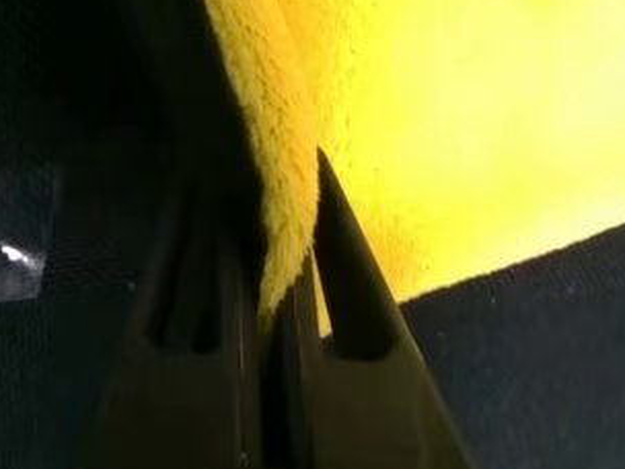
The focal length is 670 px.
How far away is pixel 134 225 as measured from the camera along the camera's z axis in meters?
0.122

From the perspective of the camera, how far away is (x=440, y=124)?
146 millimetres

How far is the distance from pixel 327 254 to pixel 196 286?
0.067 ft

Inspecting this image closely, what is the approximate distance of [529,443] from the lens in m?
0.213

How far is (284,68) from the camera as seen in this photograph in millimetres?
100

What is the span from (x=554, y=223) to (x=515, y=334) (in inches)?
1.39

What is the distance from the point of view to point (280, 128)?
98mm

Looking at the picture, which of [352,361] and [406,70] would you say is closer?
[352,361]

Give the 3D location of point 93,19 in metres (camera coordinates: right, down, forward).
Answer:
(-0.036, -0.036, 0.105)

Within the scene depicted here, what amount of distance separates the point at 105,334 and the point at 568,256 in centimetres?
12.5

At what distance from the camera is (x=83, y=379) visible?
128 millimetres

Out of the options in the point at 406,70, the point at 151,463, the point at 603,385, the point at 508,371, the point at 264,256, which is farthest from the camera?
the point at 603,385

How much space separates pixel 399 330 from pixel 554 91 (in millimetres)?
90

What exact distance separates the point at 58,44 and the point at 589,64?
0.386 feet

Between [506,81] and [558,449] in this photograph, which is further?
[558,449]

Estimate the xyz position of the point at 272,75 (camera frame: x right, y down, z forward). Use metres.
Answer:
(-0.006, -0.024, 0.098)

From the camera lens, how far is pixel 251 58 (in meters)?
0.097

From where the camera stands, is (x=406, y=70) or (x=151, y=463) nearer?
(x=151, y=463)

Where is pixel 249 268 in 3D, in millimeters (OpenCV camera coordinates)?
(-9, 5, 96)

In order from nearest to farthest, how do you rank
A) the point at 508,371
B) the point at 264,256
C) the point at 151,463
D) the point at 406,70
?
the point at 151,463 → the point at 264,256 → the point at 406,70 → the point at 508,371

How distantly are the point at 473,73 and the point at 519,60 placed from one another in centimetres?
1.2

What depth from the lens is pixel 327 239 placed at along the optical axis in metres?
0.103

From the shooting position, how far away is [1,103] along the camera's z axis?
10.2 cm
